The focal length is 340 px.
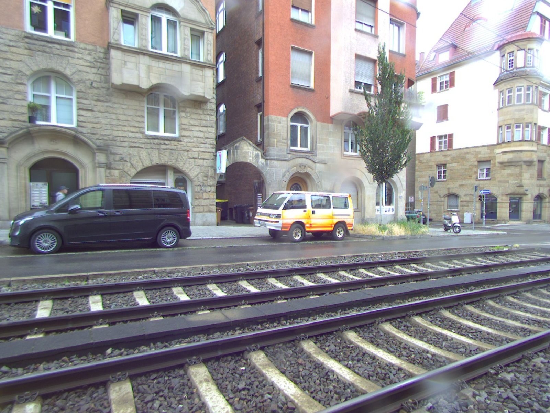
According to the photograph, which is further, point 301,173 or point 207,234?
point 301,173

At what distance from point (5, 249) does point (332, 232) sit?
1105cm

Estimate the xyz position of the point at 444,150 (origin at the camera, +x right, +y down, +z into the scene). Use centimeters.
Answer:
(1903, -599, 3796)

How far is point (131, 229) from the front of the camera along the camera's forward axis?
33.1 feet

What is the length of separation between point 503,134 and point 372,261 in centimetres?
3147

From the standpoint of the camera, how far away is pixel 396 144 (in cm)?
1641

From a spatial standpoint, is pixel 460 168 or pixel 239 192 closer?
pixel 239 192

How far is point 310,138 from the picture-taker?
19322 millimetres

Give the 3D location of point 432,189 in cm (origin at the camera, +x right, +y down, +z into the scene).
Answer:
(1830, -194, 3912)

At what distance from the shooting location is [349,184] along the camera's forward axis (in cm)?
2144

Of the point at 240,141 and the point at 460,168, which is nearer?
the point at 240,141

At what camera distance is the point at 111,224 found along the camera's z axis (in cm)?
980

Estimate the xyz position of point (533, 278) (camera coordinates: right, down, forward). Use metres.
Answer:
(5.54, 1.48, 7.21)

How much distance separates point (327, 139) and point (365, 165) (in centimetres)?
348

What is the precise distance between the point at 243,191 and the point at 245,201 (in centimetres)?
68

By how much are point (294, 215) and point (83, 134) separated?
344 inches

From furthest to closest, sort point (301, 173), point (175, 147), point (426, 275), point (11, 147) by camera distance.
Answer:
point (301, 173) → point (175, 147) → point (11, 147) → point (426, 275)

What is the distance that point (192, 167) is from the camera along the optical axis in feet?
51.7

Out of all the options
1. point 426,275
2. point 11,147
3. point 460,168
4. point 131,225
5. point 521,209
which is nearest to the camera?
point 426,275

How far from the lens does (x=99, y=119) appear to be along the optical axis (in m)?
13.8

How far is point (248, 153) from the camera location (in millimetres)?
17260

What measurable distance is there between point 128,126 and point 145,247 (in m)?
6.36

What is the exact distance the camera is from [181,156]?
50.9 feet
